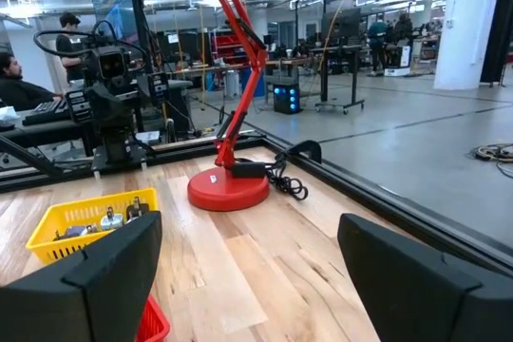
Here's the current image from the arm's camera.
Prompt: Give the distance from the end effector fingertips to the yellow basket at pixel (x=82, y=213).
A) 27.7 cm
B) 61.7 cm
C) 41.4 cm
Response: C

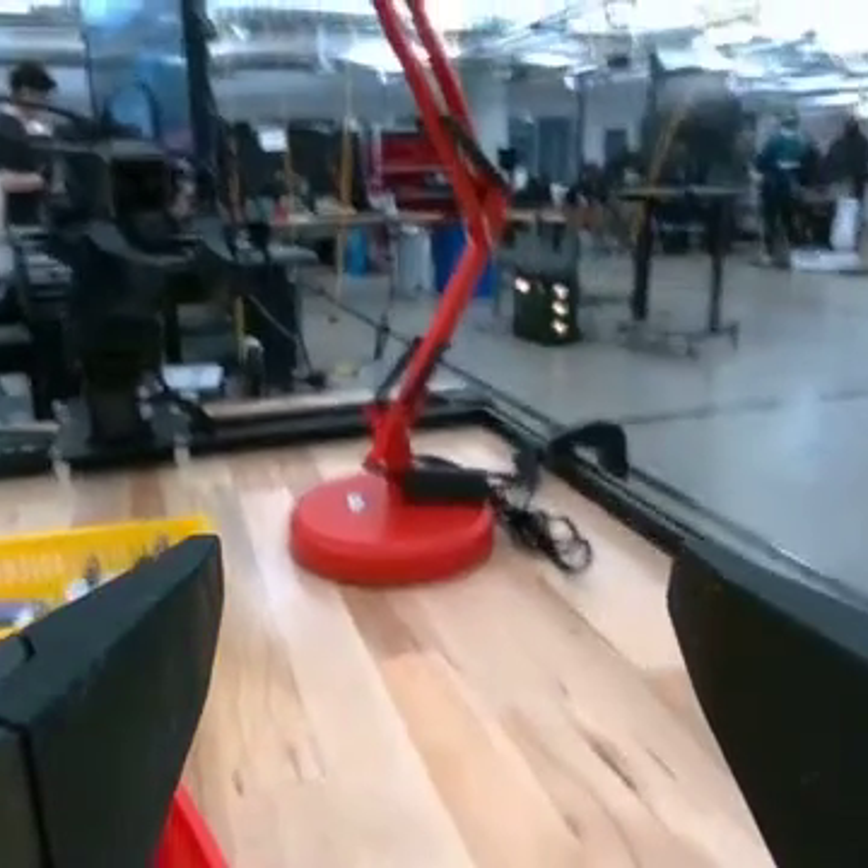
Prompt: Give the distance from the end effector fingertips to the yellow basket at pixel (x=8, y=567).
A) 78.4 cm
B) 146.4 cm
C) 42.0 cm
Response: C

